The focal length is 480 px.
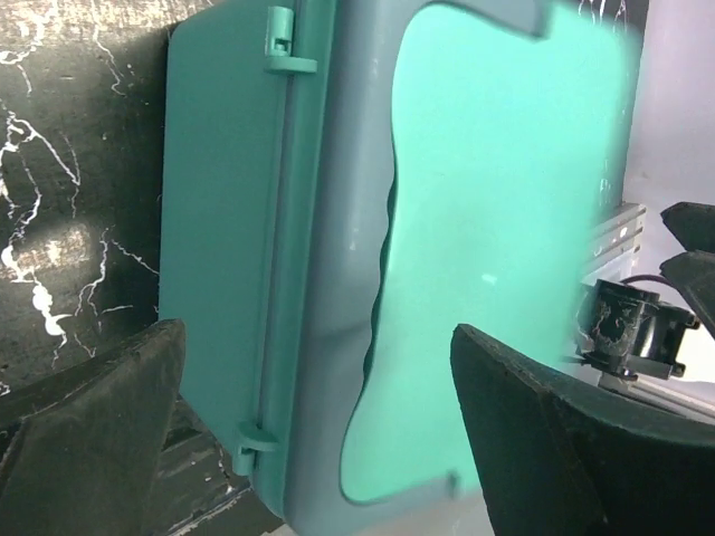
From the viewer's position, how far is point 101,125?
9.08 inches

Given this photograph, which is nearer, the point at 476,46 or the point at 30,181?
the point at 476,46

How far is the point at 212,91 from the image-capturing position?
0.199 m

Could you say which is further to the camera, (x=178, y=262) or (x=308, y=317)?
(x=178, y=262)

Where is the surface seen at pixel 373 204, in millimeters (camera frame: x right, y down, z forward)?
(5, -20, 155)

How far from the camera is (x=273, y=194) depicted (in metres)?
0.163

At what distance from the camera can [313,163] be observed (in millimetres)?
151

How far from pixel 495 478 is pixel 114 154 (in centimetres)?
22.6

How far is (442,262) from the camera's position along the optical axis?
181mm

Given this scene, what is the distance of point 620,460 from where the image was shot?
67 mm

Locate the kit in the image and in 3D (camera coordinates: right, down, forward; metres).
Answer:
[339, 257], at (-0.006, -0.003, 0.153)

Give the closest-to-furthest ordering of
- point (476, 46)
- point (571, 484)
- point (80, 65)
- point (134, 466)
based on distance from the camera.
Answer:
1. point (571, 484)
2. point (134, 466)
3. point (476, 46)
4. point (80, 65)

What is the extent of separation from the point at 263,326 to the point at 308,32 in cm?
9.8

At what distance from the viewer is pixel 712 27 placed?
23.52 inches

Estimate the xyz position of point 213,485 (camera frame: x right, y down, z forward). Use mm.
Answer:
(-102, 154, 334)

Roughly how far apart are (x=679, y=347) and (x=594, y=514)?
1.491 feet

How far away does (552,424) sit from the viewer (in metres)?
0.086

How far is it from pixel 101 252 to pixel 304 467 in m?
0.160
